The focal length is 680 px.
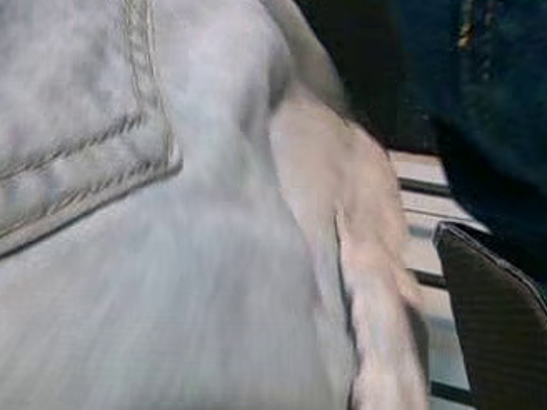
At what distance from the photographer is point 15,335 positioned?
61 millimetres

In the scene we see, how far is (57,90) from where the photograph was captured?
2.93 inches

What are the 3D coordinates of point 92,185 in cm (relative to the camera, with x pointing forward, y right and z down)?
(7.3, -2.0, -0.2)

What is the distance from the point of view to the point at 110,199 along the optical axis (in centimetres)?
7.4

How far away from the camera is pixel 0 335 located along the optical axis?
2.37 inches

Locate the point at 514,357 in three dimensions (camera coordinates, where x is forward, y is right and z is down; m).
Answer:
(0.089, 0.029, 0.018)

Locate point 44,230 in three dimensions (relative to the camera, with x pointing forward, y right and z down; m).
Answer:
(0.067, -0.023, 0.003)

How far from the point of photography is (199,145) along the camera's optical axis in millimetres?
93

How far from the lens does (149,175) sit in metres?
0.080

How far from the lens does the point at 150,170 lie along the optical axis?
81 millimetres

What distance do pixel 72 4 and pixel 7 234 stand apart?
0.118 ft

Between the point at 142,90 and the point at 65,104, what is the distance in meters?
0.015

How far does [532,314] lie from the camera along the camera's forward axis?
0.281 feet

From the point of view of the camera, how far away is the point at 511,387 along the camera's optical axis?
8.9 centimetres
